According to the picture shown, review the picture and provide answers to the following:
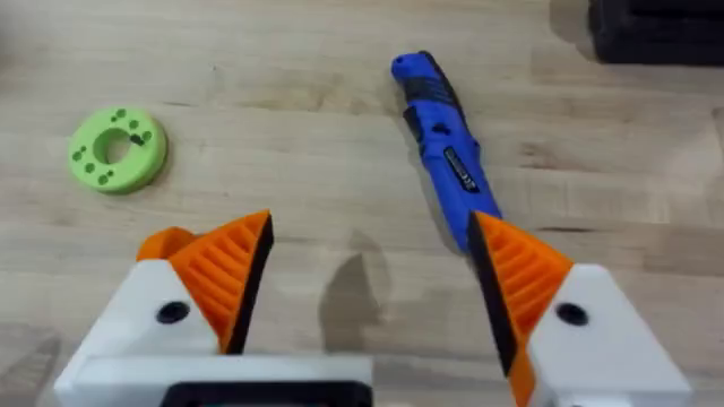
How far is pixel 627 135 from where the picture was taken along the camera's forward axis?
1.353 feet

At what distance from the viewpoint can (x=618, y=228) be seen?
0.389 m

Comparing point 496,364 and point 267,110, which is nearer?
point 496,364

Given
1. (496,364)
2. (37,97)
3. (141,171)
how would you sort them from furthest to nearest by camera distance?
(37,97)
(141,171)
(496,364)

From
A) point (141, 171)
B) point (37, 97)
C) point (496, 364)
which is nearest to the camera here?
point (496, 364)

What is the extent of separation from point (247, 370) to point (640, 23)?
1.448ft

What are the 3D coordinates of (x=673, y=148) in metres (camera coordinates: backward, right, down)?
(-0.408, 0.302, -0.048)

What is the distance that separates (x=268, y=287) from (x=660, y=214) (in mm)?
375

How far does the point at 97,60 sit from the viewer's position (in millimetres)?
452

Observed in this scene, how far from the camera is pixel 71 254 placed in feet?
1.302

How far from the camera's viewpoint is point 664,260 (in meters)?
0.380

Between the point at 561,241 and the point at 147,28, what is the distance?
491 millimetres

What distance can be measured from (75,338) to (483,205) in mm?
386

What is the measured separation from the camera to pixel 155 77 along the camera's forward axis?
0.445m

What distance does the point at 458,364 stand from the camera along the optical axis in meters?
0.362

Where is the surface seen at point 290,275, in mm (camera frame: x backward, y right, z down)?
(-386, -72, 73)

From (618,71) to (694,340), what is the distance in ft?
0.877

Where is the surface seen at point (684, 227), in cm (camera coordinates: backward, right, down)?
(-38.7, 29.7, 2.8)

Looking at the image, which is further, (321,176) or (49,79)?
(49,79)

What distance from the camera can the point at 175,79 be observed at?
44.3 cm

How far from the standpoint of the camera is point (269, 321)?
0.376 meters

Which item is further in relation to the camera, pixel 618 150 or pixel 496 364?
pixel 618 150

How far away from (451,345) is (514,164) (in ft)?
0.600
